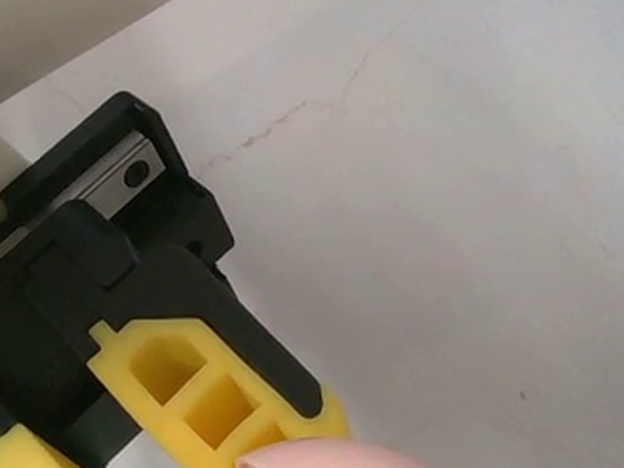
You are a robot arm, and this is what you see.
What distance is the spot at (52, 370) from the camera at, in inches? Return JSON. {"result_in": 5.6}
The spot at (10, 31) and the spot at (478, 151): which is further from the camera? Return JSON. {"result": "spot at (10, 31)"}
How much distance separates the camera from the spot at (427, 297), in inches? Return JSON. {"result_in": 13.2}
At what distance from the camera does the spot at (242, 398) appear, in inches? Return JSON. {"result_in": 4.7}
Please report the distance between the lens and the spot at (512, 459). Measure in inches. Return JSON. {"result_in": 11.0}
How far from the camera would you say the spot at (406, 107) is, in inches? Return JSON. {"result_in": 16.4}
